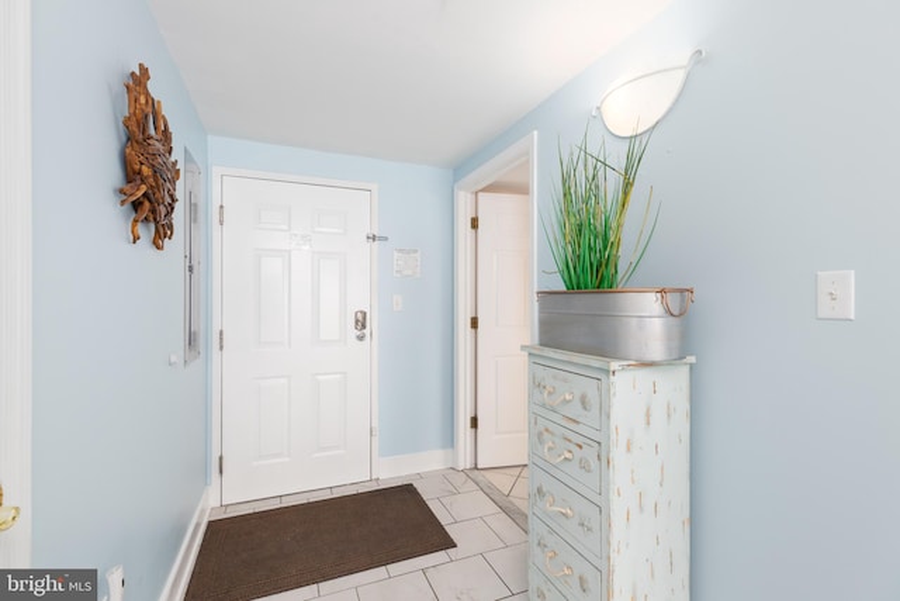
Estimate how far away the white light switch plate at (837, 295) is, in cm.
92.2
